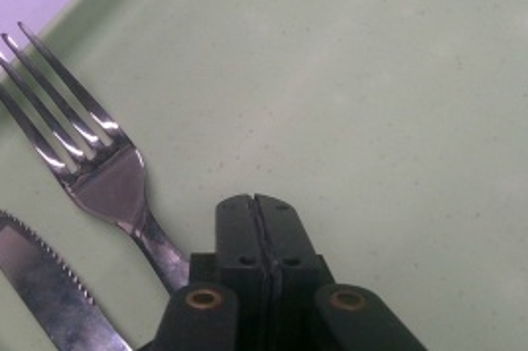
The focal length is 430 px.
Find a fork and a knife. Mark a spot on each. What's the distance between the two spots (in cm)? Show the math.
Fork: pixel (103, 182), depth ≈ 12.4 cm
Knife: pixel (54, 294), depth ≈ 11.7 cm
Gap in the image plane ≈ 3.3 cm
Depth gap = 12.4 - 11.7 = 0.7 cm
Total distance = sqrt(gap in the image plane^2 + depth gap^2) = sqrt(3.3^2 + 0.7^2) = 3.4 cm
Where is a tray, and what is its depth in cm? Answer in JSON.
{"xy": [402, 101], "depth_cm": 12.2}
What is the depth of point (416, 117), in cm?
12.0
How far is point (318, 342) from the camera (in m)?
0.07
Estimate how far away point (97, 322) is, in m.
0.11
